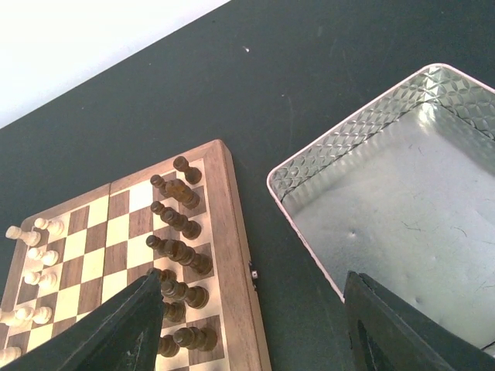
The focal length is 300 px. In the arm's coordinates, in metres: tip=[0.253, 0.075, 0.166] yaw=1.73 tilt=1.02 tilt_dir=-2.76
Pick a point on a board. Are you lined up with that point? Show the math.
Board: pixel (109, 222)
Going straight down, the gripper lands at: (326, 331)
Error right in the picture ~ -0.211 m
Error up in the picture ~ 0.110 m
Picture right, in the arm's axes = (cos(yaw), sin(yaw)) = (cos(1.73), sin(1.73)) = (-0.159, 0.987)
Picture up, in the arm's axes = (-sin(yaw), cos(yaw)) = (-0.987, -0.159)
Move = error right * picture right + error up * picture up = -0.211 * (-0.159, 0.987) + 0.110 * (-0.987, -0.159) = (-0.075, -0.226) m
New position = tip + move = (0.253, 0.075) + (-0.075, -0.226) = (0.178, -0.151) m
Distance to move = sqrt((-0.075)**2 + (-0.226)**2) = 0.238 m
Lined up (within 0.02 m)? 0.238 >= 0.02, so no
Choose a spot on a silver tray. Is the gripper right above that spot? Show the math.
Silver tray: pixel (387, 199)
Going straight down, the gripper lands at: (326, 331)
Error right in the picture ~ 0.063 m
Error up in the picture ~ 0.098 m
Picture right, in the arm's axes = (cos(yaw), sin(yaw)) = (cos(1.73), sin(1.73)) = (-0.159, 0.987)
Picture up, in the arm's axes = (-sin(yaw), cos(yaw)) = (-0.987, -0.159)
Move = error right * picture right + error up * picture up = 0.063 * (-0.159, 0.987) + 0.098 * (-0.987, -0.159) = (-0.107, 0.047) m
New position = tip + move = (0.253, 0.075) + (-0.107, 0.047) = (0.146, 0.122) m
Distance to move = sqrt((-0.107)**2 + 0.047**2) = 0.117 m
Lined up (within 0.02 m)? 0.117 >= 0.02, so no
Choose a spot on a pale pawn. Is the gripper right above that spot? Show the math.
Pale pawn: pixel (54, 227)
Going straight down, the gripper lands at: (326, 331)
Error right in the picture ~ -0.283 m
Error up in the picture ~ 0.110 m
Picture right, in the arm's axes = (cos(yaw), sin(yaw)) = (cos(1.73), sin(1.73)) = (-0.159, 0.987)
Picture up, in the arm's axes = (-sin(yaw), cos(yaw)) = (-0.987, -0.159)
Move = error right * picture right + error up * picture up = -0.283 * (-0.159, 0.987) + 0.110 * (-0.987, -0.159) = (-0.064, -0.297) m
New position = tip + move = (0.253, 0.075) + (-0.064, -0.297) = (0.189, -0.222) m
Distance to move = sqrt((-0.064)**2 + (-0.297)**2) = 0.304 m
Lined up (within 0.02 m)? 0.304 >= 0.02, so no
